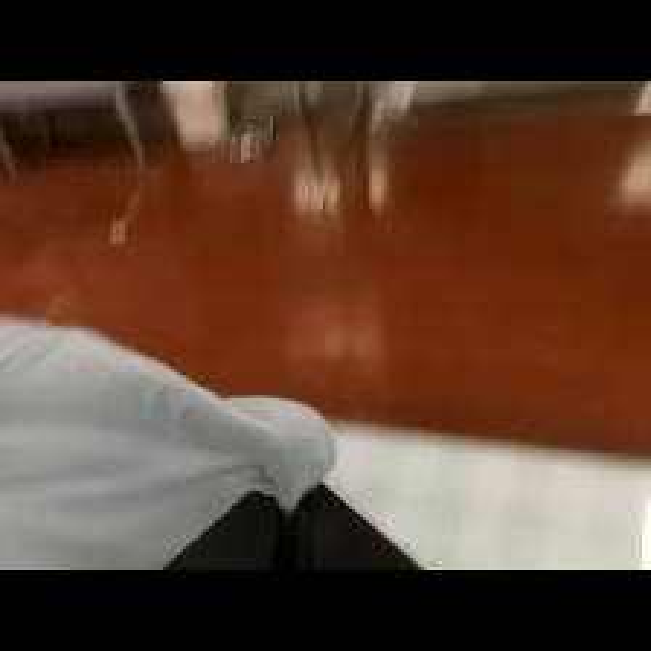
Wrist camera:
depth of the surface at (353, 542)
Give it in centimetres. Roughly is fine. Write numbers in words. fifteen centimetres
